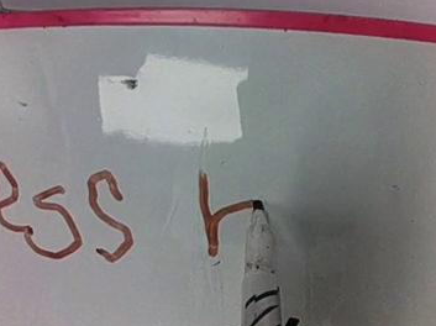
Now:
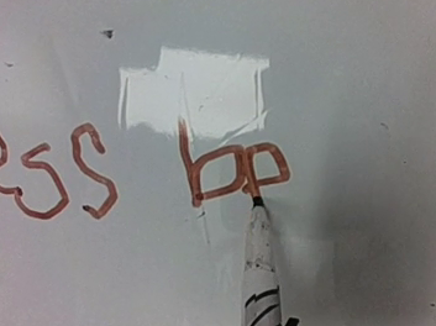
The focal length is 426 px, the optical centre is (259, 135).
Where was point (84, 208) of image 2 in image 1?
[98, 251]
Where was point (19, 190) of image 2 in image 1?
[29, 229]
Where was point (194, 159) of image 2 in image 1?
[213, 212]
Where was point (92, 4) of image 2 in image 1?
[114, 51]
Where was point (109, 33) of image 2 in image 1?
[132, 83]
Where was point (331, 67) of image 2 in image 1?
[351, 131]
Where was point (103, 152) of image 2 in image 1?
[120, 199]
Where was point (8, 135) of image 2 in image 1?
[19, 174]
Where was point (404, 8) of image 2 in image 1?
[423, 77]
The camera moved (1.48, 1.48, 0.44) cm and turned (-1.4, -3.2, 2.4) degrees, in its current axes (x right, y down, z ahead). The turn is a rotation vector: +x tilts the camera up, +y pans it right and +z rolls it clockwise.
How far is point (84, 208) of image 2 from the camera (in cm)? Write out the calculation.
In image 1: (98, 251)
Lens distortion: too large to triangulate
Estimated depth ≈ 14.6 cm
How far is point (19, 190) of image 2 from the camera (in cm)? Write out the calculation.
In image 1: (29, 229)
Lens distortion: too large to triangulate
Estimated depth ≈ 14.9 cm
